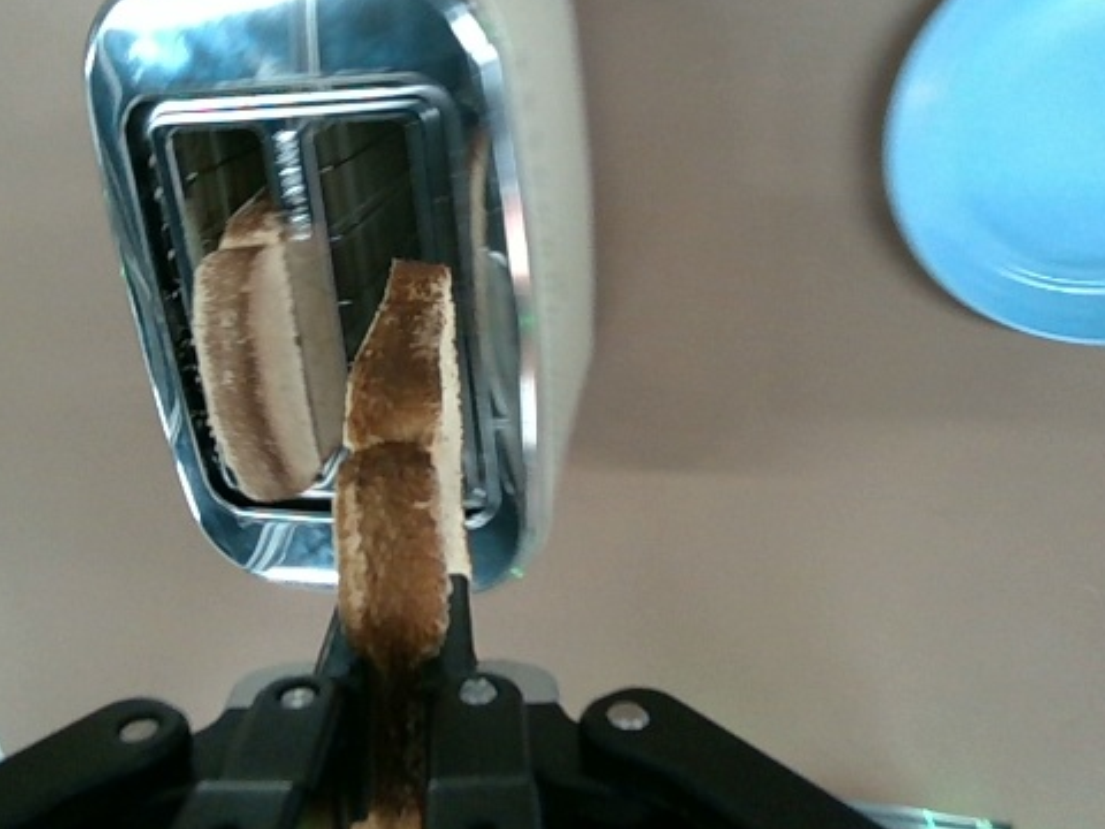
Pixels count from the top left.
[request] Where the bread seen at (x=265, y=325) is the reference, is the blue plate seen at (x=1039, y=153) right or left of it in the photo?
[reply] Right
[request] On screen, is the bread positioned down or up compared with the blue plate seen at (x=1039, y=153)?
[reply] Down
